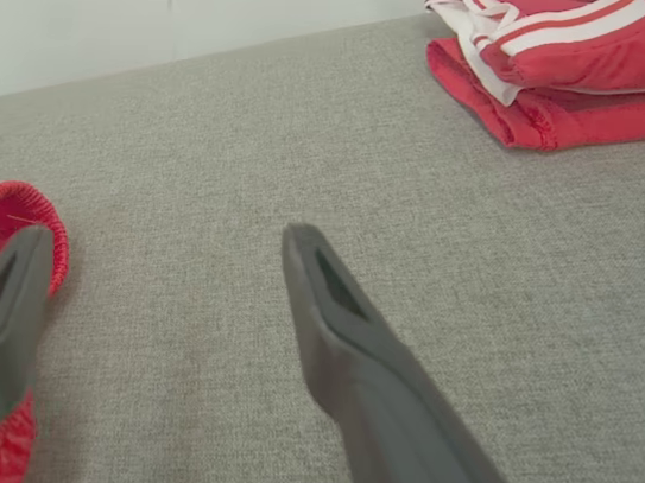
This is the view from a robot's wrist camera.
the surface at x=111, y=141 depth (from camera) - 11.4 inches
nearer to lens (the surface at x=30, y=133 / the surface at x=489, y=250) - the surface at x=489, y=250
the surface at x=225, y=82 rearward offset from the surface at x=601, y=152 - 3.4 inches
measured depth of the surface at x=541, y=405 - 7.0 inches
the surface at x=373, y=201 z-depth - 9.3 inches
